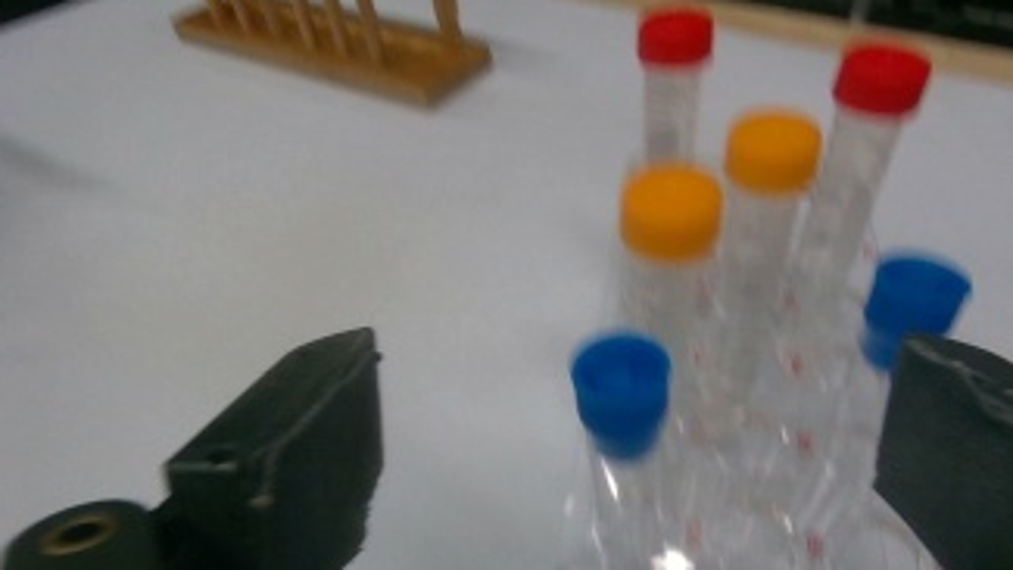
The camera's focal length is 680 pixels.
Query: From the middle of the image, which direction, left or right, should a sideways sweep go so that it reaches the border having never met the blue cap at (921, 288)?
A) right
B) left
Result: B
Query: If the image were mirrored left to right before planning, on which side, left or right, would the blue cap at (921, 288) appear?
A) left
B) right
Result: A
